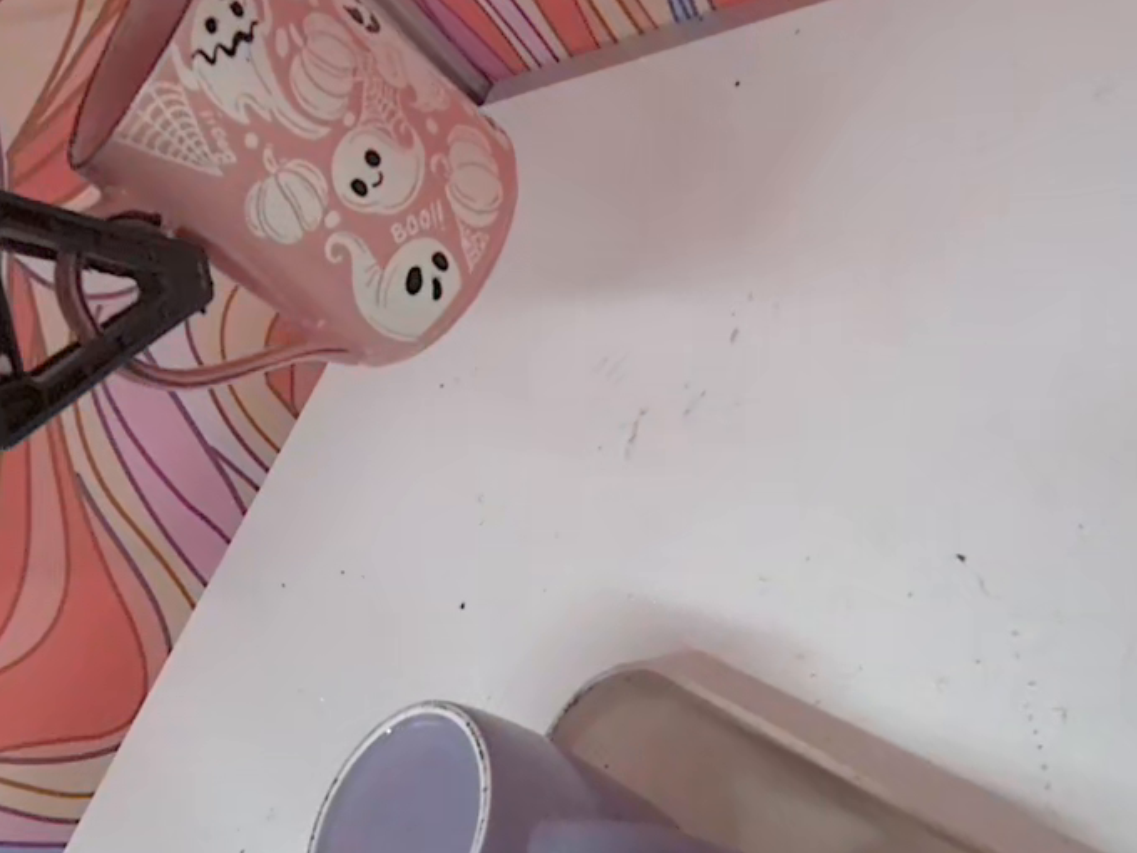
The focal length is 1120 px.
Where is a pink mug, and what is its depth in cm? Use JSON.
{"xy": [331, 151], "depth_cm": 31.8}
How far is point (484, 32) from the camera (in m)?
0.73
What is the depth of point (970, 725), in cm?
29.5
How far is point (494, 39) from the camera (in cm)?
73.0
